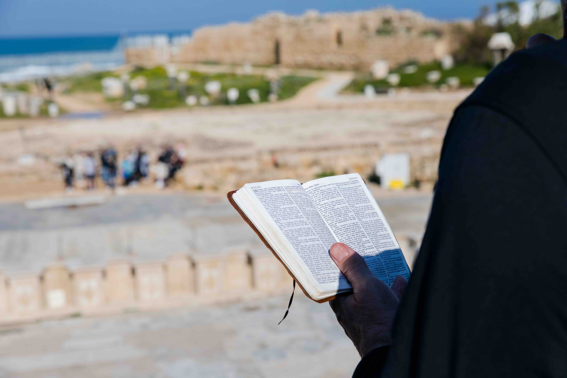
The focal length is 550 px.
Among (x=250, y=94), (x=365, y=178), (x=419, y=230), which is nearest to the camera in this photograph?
(x=419, y=230)

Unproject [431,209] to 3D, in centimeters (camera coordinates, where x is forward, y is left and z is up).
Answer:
(84, -23, -3)

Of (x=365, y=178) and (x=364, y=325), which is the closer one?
(x=364, y=325)

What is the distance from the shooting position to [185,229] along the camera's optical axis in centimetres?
1048

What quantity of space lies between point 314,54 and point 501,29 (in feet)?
49.0

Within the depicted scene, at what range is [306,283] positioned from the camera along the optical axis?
48.1 inches

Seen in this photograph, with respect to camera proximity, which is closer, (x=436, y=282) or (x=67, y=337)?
(x=436, y=282)

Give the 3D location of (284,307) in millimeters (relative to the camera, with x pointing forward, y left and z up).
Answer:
(7098, -12, -1541)

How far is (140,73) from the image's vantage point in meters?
38.1

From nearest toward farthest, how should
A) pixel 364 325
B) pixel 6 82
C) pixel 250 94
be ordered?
pixel 364 325 < pixel 250 94 < pixel 6 82

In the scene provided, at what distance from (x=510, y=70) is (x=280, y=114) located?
24.6 meters

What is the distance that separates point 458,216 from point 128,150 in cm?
1920

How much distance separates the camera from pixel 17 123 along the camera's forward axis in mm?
24734

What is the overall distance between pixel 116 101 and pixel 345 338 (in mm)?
27216

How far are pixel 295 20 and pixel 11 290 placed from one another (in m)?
45.4

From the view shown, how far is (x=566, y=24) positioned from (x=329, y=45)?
139 feet

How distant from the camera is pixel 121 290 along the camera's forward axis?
7273 millimetres

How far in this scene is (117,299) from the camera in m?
7.30

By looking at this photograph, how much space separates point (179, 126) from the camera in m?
22.9

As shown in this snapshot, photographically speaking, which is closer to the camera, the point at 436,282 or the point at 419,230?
the point at 436,282

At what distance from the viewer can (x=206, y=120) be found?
79.8 ft

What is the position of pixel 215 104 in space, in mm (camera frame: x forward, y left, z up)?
(28438, 3545, 4394)

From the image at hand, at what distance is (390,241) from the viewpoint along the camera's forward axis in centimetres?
149
